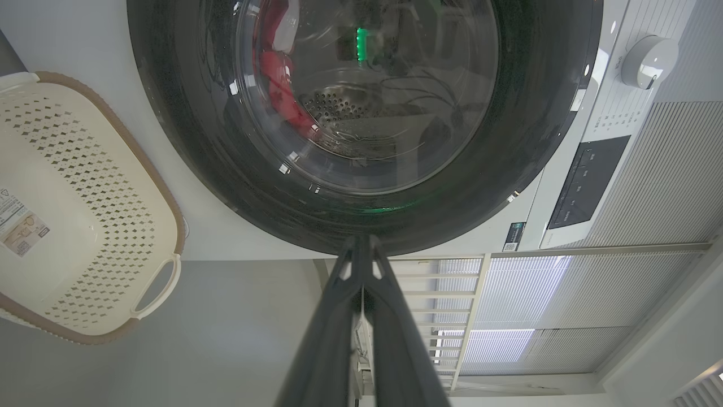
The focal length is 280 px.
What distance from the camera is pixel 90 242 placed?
40.2 centimetres

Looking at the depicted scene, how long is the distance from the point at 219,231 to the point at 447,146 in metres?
0.386

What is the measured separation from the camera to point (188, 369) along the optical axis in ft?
2.020

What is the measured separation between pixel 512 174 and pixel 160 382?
731mm

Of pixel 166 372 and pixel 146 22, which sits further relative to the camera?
pixel 166 372

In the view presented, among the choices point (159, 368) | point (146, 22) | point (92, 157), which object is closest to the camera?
point (146, 22)

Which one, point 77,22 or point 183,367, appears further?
point 183,367

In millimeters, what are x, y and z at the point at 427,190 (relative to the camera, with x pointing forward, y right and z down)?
(376, 92, -9)

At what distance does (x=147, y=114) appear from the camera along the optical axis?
0.352 metres

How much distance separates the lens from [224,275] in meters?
0.777

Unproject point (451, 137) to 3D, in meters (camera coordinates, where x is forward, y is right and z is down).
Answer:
(0.360, 0.120, -0.078)

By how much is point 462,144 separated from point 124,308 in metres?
0.486

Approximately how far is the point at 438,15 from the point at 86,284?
0.575m

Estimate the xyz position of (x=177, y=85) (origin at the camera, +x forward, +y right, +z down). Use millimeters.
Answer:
(296, -199, -123)

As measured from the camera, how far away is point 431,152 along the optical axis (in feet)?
1.246

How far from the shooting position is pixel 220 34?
277mm

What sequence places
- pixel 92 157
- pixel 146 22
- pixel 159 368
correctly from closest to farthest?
pixel 146 22 < pixel 92 157 < pixel 159 368

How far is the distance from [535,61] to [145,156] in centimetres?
49.7

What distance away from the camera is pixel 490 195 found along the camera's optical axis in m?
0.345

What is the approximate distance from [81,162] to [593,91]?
2.221 feet

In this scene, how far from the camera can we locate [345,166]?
0.412m

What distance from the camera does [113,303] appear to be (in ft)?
1.156
